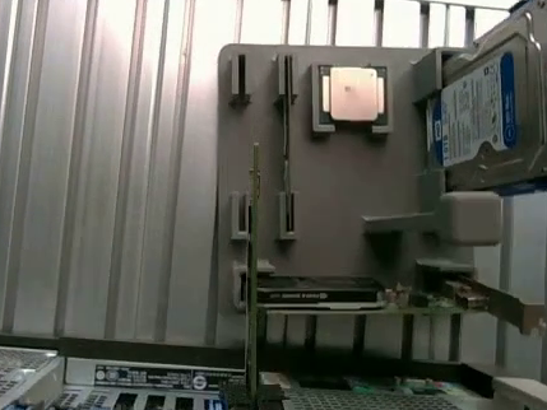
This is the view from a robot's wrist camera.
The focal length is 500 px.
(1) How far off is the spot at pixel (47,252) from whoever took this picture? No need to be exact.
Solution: 38 centimetres
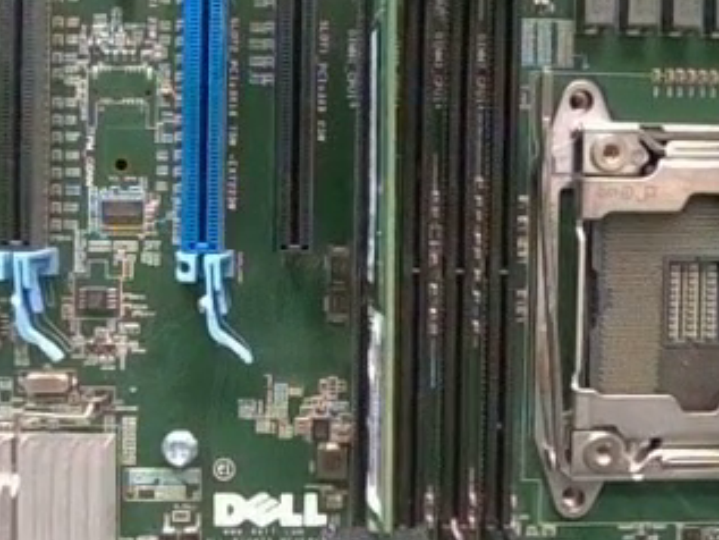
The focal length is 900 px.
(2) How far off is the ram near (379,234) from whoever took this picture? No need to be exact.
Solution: 19 centimetres
